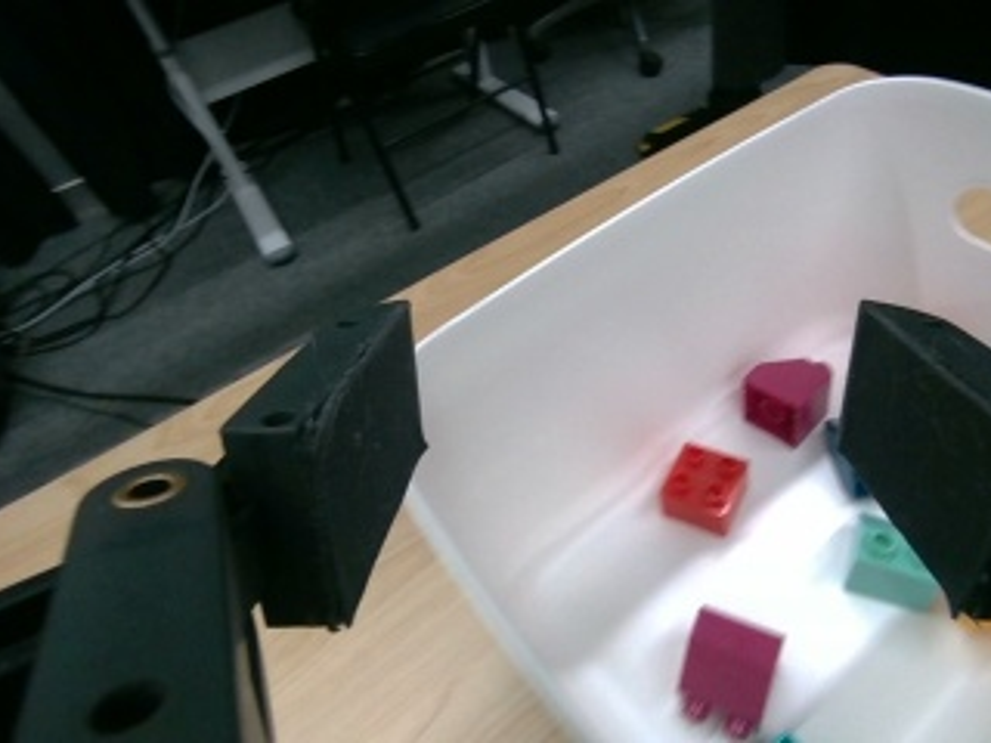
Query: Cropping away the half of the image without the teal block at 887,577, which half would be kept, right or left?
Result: right
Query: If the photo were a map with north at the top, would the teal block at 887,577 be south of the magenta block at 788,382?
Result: yes
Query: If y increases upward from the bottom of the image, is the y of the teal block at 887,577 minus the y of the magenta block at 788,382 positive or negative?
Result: negative
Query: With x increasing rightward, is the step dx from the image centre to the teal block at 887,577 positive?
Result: yes
